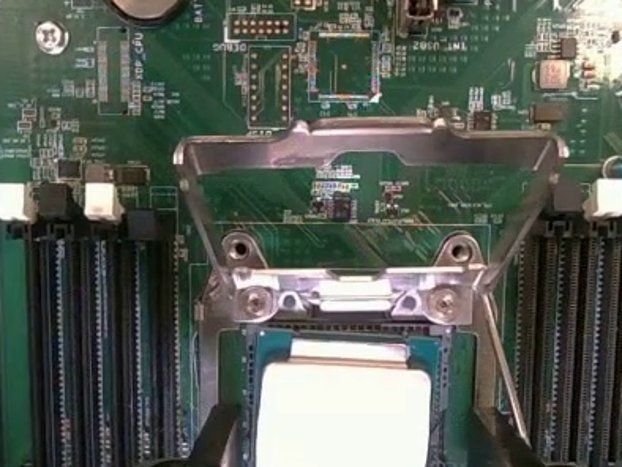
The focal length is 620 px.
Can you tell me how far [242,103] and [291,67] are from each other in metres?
0.01

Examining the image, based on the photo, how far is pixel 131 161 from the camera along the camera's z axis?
155mm

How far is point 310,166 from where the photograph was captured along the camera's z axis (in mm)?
154

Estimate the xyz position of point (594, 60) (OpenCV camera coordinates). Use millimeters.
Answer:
(69, -42, 153)

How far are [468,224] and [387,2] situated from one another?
58 mm

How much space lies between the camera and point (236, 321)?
0.506ft

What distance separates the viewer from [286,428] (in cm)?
15.2

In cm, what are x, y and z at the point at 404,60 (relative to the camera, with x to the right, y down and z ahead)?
(2.3, -4.2, 15.3)

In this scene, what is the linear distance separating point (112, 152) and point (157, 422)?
2.75 inches

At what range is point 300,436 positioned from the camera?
15.2cm

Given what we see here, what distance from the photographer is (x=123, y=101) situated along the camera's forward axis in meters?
0.15

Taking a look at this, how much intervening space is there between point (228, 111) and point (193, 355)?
62mm

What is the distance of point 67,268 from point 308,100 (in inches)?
2.87

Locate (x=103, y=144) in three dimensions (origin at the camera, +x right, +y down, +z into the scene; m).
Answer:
(-0.052, -0.022, 0.155)

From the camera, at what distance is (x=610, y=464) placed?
158 millimetres

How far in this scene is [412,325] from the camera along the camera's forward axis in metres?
0.15

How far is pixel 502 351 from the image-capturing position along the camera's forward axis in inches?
6.16

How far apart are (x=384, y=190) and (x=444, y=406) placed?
56 mm
